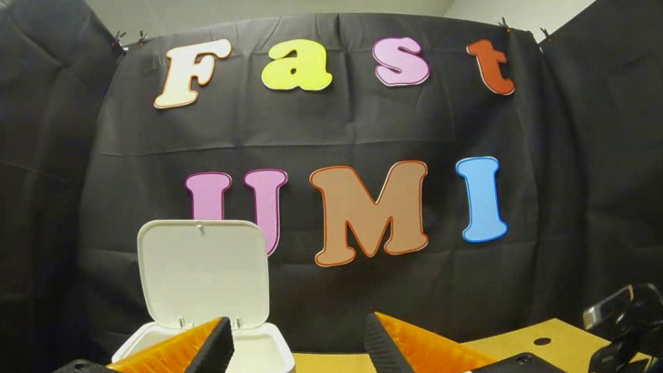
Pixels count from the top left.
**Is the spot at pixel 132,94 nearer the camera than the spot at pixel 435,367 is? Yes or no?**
no

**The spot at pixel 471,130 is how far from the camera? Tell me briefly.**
The distance between the lens and the spot at pixel 471,130 is 78.1 cm.

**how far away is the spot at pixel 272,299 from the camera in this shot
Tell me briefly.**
From the viewpoint of this photo, the spot at pixel 272,299 is 72.0 cm away.

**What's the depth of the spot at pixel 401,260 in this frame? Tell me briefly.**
In this image, the depth of the spot at pixel 401,260 is roughly 73.0 cm.

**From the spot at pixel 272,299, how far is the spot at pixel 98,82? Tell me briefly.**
distance from the spot at pixel 272,299 to the spot at pixel 98,82 is roughly 101.3 cm

